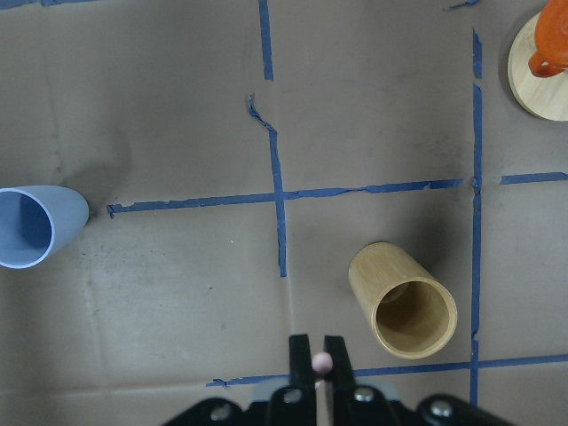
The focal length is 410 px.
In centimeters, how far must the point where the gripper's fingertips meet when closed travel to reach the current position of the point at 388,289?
23.3

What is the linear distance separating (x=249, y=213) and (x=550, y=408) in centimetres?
47.8

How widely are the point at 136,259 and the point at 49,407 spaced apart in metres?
0.245

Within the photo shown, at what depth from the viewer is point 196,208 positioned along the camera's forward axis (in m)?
0.492

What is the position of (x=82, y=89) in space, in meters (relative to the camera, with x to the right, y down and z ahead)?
(-0.237, -0.138, 0.467)

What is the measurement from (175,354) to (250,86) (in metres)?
0.348

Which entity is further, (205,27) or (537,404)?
(537,404)

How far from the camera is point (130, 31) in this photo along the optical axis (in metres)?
0.455

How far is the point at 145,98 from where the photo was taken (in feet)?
1.537

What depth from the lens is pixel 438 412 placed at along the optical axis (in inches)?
4.09

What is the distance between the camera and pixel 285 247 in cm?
50.1

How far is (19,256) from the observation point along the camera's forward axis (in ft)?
1.377

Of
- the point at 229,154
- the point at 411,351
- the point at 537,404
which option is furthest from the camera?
the point at 537,404

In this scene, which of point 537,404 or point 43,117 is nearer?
point 43,117

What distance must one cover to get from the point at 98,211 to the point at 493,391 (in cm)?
55.3

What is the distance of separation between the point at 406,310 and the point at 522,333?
17.7 centimetres

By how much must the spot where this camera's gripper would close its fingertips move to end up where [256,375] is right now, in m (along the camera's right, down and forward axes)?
(-0.053, 0.156, 0.374)

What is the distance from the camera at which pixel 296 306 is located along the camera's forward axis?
51.5 centimetres

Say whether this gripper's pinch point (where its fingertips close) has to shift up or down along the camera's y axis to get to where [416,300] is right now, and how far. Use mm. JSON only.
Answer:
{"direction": "down", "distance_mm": 42}

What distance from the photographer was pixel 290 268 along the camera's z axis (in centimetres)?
50.6

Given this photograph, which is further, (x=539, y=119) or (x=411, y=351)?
(x=539, y=119)

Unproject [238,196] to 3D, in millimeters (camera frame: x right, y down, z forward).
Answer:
(-61, -16, 490)

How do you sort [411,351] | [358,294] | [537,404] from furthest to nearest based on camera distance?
[537,404] > [358,294] > [411,351]

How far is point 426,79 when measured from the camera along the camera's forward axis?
46.5 cm

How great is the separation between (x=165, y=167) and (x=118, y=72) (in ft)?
0.385

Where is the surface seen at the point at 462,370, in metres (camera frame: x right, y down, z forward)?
(0.226, 0.209, 0.532)

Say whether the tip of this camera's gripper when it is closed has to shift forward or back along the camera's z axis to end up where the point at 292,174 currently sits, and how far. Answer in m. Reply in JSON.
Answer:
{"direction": "forward", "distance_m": 0.325}
